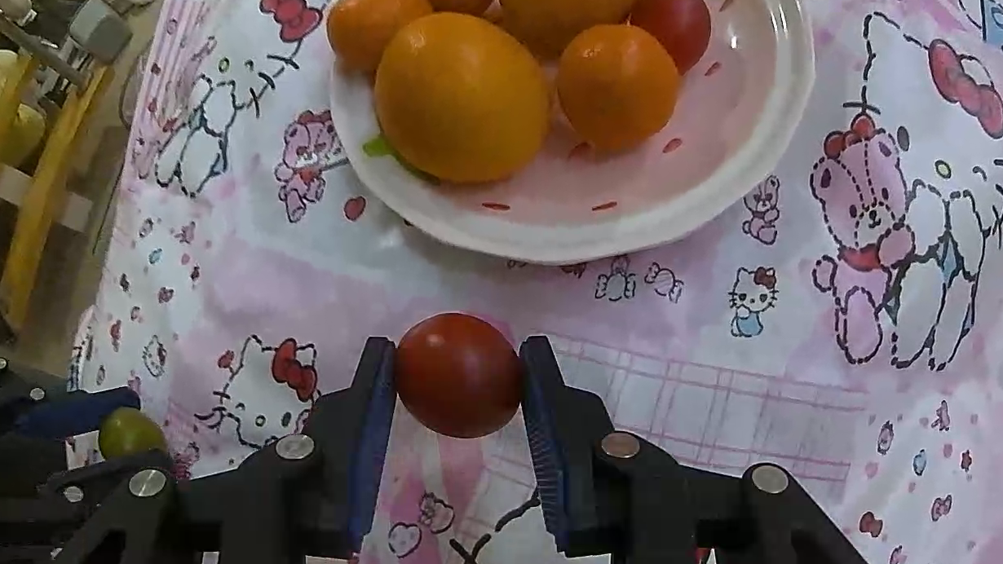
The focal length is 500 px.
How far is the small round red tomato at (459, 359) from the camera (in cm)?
11.9
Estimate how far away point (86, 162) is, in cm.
124.9
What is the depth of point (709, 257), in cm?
15.0
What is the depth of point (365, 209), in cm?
20.2
